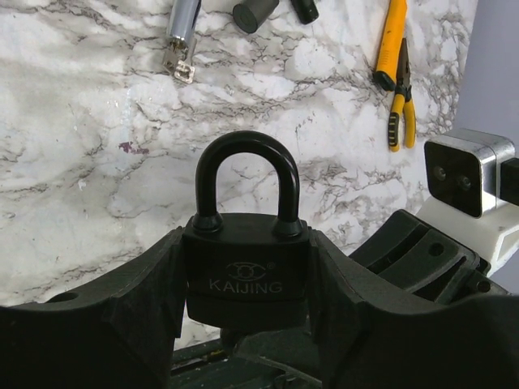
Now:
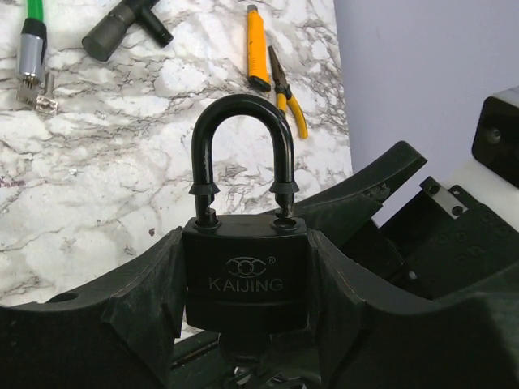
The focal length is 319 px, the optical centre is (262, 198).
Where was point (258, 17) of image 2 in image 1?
[403, 2]
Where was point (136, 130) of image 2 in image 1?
[258, 112]
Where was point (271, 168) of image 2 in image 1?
[367, 174]
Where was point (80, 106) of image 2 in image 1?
[213, 78]
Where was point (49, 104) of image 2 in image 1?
[188, 72]
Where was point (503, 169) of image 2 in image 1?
moved
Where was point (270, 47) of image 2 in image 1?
[404, 39]
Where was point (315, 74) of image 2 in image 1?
[436, 76]
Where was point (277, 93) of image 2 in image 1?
[396, 94]
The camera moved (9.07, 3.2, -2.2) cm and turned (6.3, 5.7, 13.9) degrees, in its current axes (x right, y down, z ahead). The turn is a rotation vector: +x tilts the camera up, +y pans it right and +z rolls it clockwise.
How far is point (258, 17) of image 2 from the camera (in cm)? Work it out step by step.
Same point in image 1: (403, 2)
Lens distortion: small
With the camera's turn undone = (403, 2) rotated by (-6.3, -5.7, -13.9) degrees = (318, 31)
Shift in x = 318 - 258 = 60 px
Pixels from centre = 318 - 262 = 56 px
Depth = (focal length · move right - pixels from centre · move ahead) / shift = (319 · 9.07 - 56 · (-2.2)) / 60 = (2893.33 - (-123.2)) / 60 = 3016.53 / 60 = 50.3 cm
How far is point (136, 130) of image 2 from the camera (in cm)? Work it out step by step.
Same point in image 1: (258, 112)
Lens distortion: small
With the camera's turn undone = (258, 112) rotated by (-6.3, -5.7, -13.9) degrees = (211, 155)
Shift in x = 211 - 136 = 75 px
Pixels from centre = 211 - 262 = -51 px
Depth = (focal length · move right - pixels from centre · move ahead) / shift = (319 · 9.07 - (-51) · (-2.2)) / 75 = (2893.33 - 112.2) / 75 = 2781.13 / 75 = 37.1 cm
